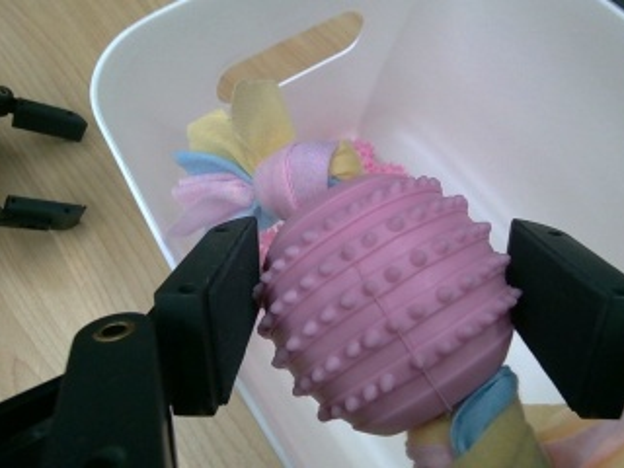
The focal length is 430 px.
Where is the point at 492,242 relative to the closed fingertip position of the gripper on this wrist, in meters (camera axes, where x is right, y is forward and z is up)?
(0.097, 0.151, 0.001)

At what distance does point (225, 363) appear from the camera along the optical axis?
7.6 centimetres

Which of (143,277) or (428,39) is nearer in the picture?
(428,39)

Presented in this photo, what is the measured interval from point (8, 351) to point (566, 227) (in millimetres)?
331

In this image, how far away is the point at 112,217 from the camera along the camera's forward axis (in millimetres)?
297

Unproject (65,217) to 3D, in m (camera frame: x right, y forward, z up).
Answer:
(-0.151, 0.273, 0.010)

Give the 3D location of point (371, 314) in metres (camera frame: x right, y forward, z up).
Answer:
(0.011, 0.078, -0.015)

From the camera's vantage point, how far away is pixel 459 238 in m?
0.081

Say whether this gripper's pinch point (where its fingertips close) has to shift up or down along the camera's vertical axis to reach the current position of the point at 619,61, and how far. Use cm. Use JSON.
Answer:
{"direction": "up", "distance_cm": 7.6}

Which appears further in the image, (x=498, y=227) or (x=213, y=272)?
(x=498, y=227)

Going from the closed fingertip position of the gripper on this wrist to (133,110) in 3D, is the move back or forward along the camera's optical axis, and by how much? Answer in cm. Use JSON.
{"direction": "forward", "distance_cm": 5.6}

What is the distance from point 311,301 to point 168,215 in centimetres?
7.3

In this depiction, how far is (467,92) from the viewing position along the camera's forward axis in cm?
23.5

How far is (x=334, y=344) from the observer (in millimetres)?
80

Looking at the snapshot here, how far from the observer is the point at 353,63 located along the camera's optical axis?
0.236 m

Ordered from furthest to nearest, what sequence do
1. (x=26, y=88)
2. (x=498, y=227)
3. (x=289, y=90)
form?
(x=26, y=88) > (x=498, y=227) > (x=289, y=90)

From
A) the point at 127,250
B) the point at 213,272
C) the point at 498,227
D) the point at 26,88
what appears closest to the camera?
the point at 213,272

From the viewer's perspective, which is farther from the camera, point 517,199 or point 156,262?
point 156,262

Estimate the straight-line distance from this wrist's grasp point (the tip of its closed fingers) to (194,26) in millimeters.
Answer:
121

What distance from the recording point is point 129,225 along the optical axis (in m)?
0.294

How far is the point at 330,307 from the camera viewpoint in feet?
0.264

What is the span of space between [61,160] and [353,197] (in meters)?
0.298

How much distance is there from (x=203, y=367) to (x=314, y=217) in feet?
0.119

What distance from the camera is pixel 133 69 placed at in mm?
162

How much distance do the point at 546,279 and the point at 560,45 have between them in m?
0.148

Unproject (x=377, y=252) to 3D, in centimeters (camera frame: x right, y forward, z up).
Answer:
(1.3, 8.1, -0.4)

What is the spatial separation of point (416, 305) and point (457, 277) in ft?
0.034
